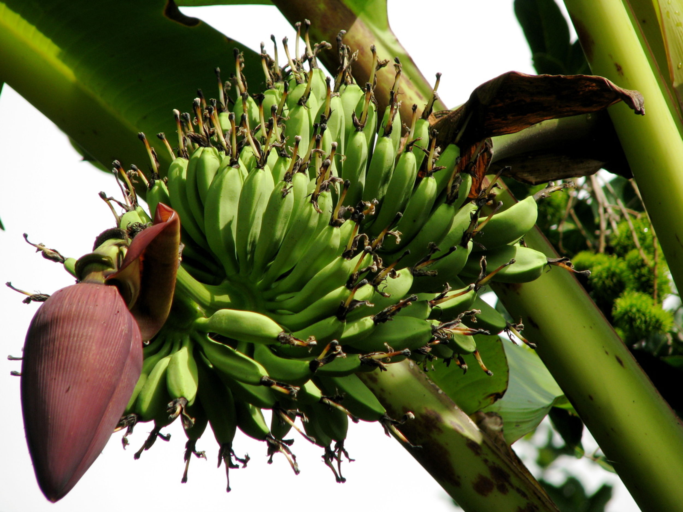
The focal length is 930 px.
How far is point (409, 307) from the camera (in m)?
0.992
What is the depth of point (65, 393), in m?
0.772
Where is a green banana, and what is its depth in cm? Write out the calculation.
Position in the image: (223, 216)
Edge pixels: (226, 166), (226, 274)
Size in pixels = 274 - 166 = 108 px
Physical size ~ 11.5 cm
Distance from the camera = focal length * physical size / size in pixels = 930 * 11.5 / 108 = 99.0 cm
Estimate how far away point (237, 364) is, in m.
0.933
